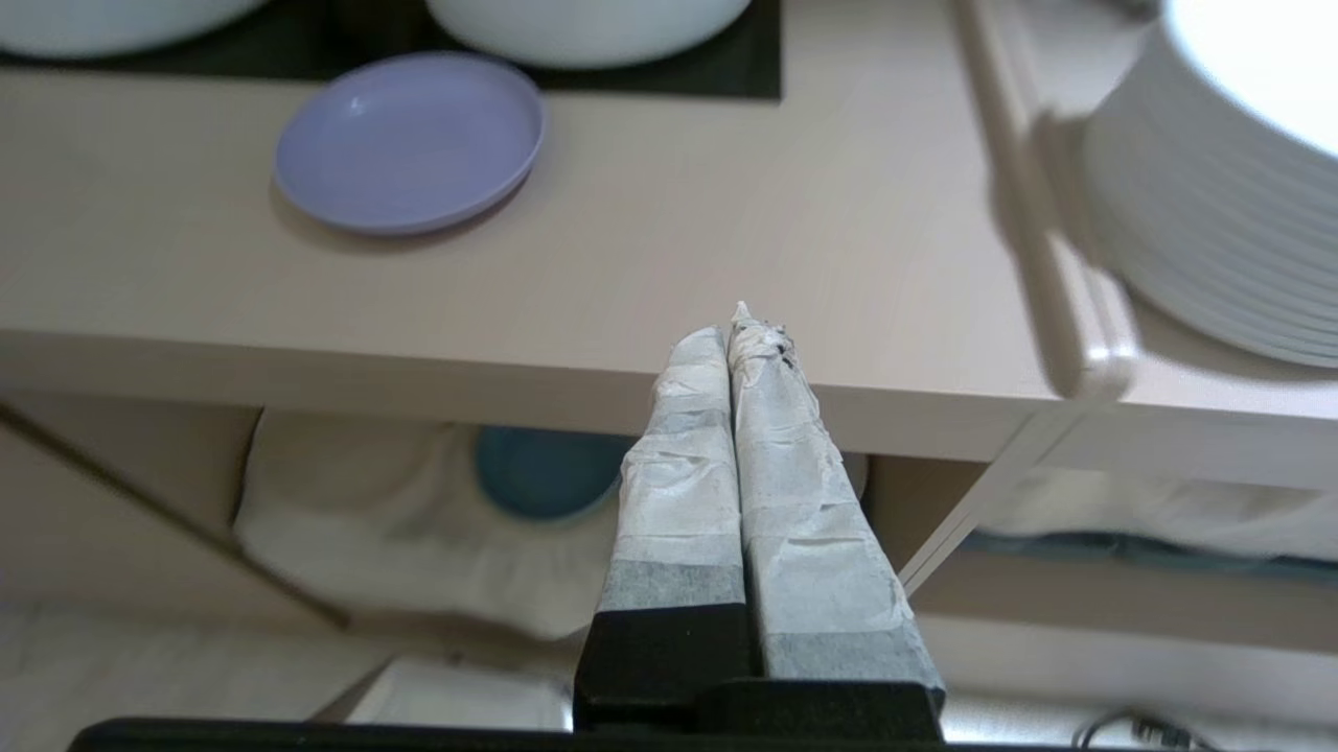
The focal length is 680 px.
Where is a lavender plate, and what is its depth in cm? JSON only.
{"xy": [411, 142], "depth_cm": 49.8}
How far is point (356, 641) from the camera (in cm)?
115.9
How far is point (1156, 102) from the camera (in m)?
0.36
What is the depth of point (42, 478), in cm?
63.5
